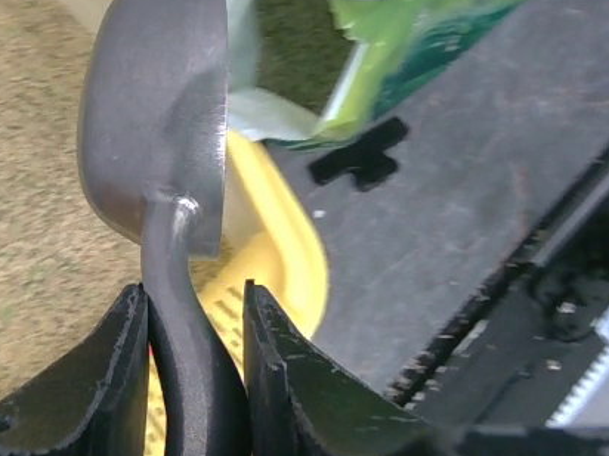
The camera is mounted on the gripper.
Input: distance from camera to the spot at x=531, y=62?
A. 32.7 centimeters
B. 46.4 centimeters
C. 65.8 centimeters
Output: C
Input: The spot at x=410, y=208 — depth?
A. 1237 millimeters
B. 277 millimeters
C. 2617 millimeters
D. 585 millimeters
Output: D
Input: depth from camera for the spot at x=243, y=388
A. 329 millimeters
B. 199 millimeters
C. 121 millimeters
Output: C
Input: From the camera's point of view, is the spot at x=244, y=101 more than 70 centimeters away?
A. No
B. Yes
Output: A
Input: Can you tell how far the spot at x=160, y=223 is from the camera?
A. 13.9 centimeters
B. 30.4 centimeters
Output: A
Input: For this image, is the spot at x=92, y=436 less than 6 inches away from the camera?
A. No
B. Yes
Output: B
